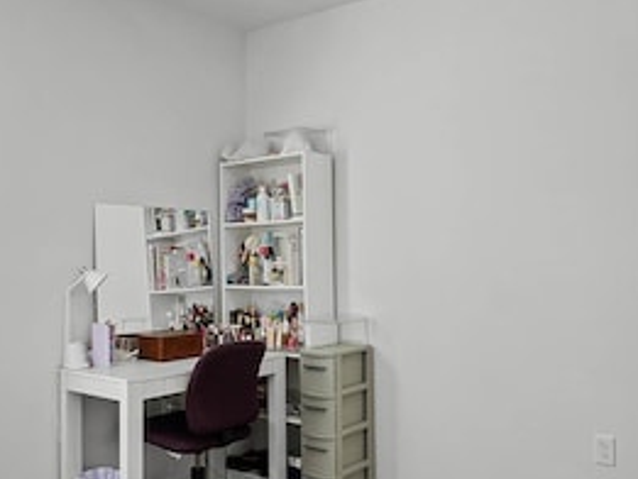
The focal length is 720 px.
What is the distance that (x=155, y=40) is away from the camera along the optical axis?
146 inches

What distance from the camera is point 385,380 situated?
371cm

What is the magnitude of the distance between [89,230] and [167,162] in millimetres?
634

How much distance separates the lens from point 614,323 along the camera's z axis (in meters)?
3.05

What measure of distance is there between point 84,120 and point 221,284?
1.27 meters

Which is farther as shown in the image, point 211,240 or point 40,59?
point 211,240

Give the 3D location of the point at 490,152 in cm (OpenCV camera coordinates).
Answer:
(79, -40, 338)

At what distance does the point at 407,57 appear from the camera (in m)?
3.65

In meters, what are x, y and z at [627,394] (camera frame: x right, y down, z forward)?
(1.25, 0.63, 3.01)

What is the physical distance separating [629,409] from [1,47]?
118 inches

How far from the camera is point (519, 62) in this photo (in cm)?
330

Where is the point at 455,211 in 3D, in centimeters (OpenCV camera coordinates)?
(65, -14, 348)

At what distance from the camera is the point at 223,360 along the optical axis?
3100 millimetres

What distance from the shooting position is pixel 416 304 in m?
3.61

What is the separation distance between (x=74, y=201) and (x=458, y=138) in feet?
6.01

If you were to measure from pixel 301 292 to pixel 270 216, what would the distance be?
45 centimetres

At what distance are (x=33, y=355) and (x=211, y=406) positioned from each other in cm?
81

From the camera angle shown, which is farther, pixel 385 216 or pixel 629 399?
pixel 385 216

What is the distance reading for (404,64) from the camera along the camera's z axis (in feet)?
12.0

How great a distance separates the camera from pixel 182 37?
3862 millimetres

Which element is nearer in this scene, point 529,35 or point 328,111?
point 529,35
